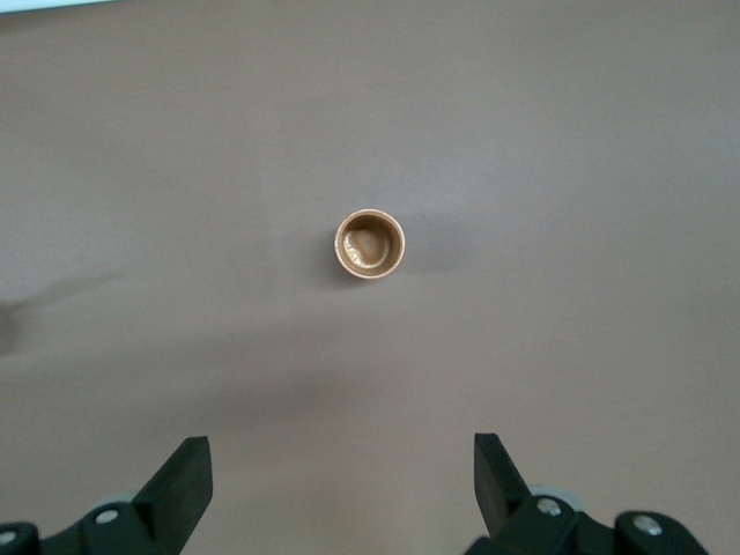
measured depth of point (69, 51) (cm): 61.0
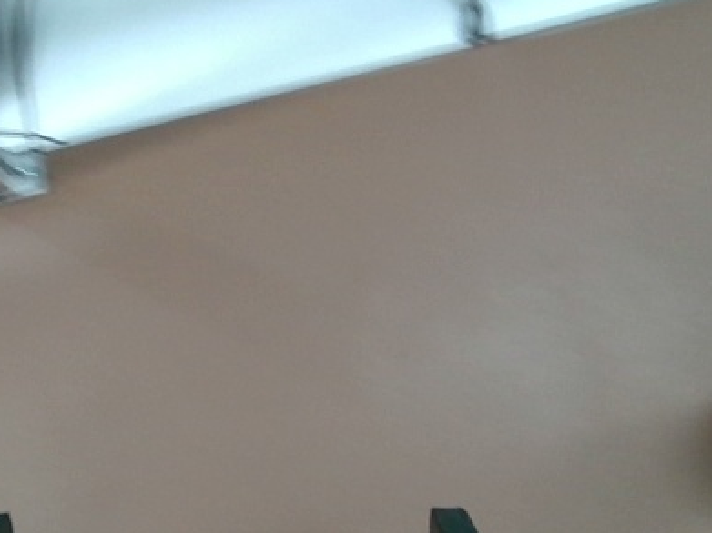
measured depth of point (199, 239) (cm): 59.9
